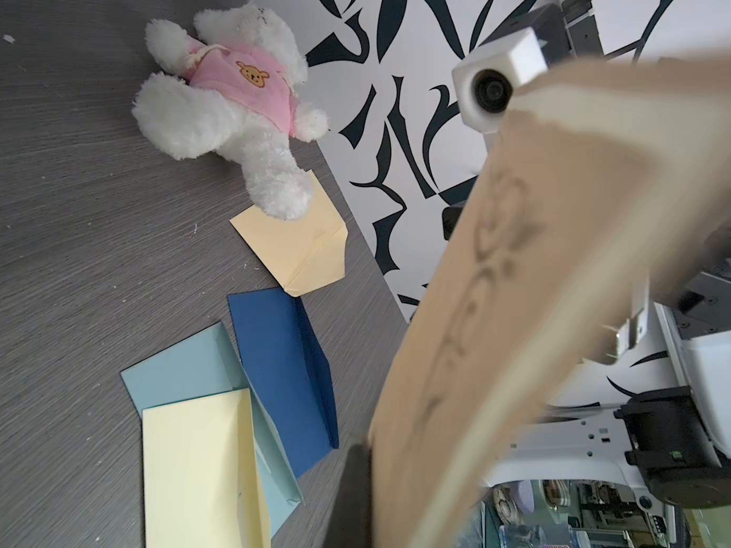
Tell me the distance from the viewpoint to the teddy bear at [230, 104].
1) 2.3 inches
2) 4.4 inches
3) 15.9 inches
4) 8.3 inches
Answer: 3
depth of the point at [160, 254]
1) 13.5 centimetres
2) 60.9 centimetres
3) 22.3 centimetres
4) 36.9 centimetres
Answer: 4
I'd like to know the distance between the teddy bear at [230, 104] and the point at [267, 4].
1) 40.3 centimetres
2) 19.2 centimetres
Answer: 1
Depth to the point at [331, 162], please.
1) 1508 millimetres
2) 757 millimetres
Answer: 2
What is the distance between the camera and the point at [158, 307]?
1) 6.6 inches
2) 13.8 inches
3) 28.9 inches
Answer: 2
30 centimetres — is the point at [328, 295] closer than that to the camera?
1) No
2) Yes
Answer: 1
